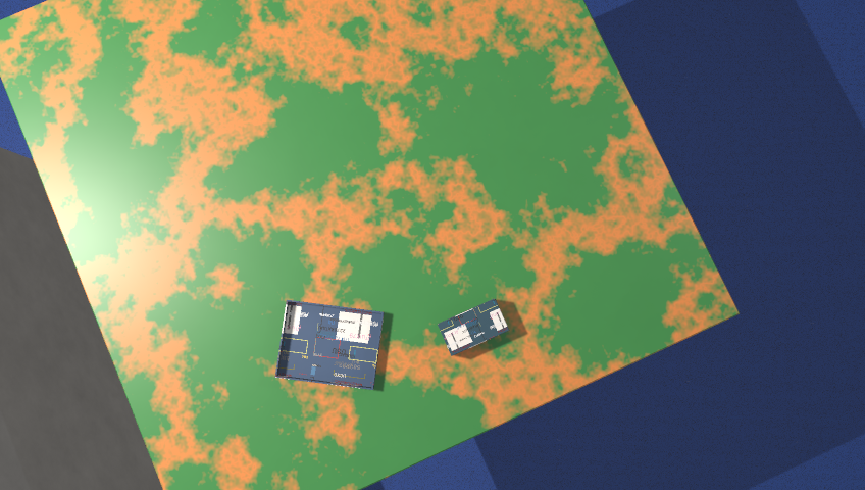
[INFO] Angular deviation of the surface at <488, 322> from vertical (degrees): 90°
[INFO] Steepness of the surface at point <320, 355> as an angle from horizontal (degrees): 0°
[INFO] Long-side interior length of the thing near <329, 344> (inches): 5.1 inches
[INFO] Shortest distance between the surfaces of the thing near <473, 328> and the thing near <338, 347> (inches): 3.0 inches
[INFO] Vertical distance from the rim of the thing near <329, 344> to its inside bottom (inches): 0.5 inches
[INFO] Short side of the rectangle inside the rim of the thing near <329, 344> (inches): 4.0 inches
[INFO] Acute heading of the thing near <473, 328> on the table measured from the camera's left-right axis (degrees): 24°
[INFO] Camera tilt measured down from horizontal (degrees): 84°
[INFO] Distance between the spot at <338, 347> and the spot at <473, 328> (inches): 7.5 inches
